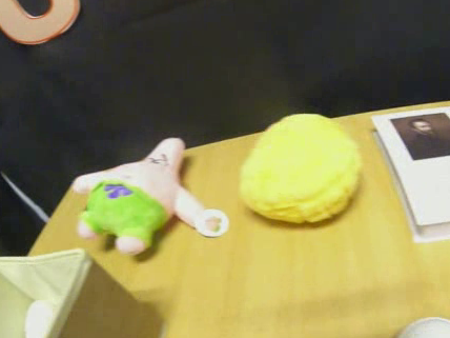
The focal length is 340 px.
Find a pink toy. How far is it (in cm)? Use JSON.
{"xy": [140, 195], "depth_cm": 49.0}
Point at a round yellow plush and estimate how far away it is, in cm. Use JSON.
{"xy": [303, 163], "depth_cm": 37.4}
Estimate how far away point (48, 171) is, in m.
1.014
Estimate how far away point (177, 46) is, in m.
0.638
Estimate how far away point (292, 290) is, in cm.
37.1
